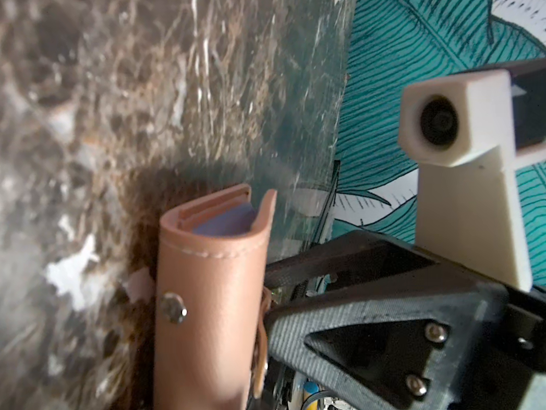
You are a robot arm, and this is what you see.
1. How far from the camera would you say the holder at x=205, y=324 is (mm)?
75
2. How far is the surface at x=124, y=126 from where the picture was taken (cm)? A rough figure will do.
7
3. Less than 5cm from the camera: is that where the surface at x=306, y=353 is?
no
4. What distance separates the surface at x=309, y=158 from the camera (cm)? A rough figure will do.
30
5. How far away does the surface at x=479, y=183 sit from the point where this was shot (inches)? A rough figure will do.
7
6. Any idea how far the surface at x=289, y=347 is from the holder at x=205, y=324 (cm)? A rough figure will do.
7
